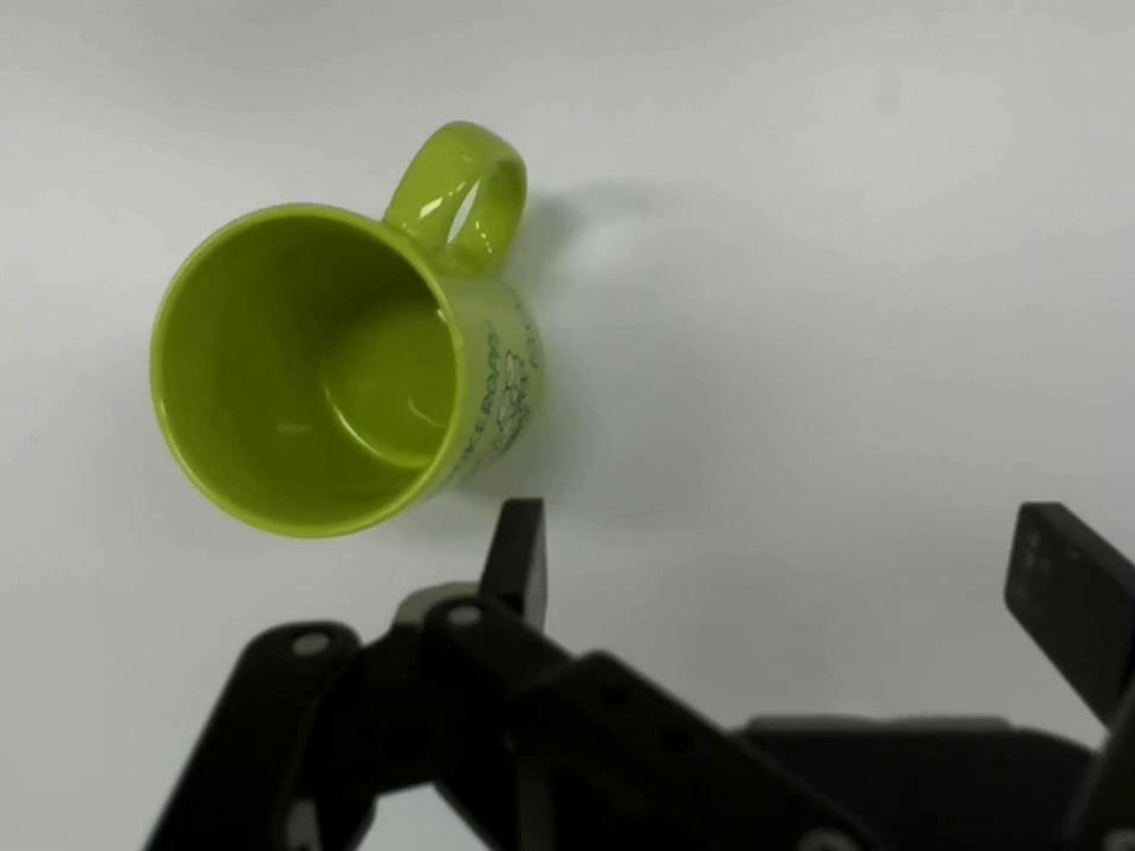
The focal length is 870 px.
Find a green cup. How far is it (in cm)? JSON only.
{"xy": [345, 368], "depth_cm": 29.5}
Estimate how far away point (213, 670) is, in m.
0.335
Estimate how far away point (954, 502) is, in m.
0.296
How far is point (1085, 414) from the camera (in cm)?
28.8
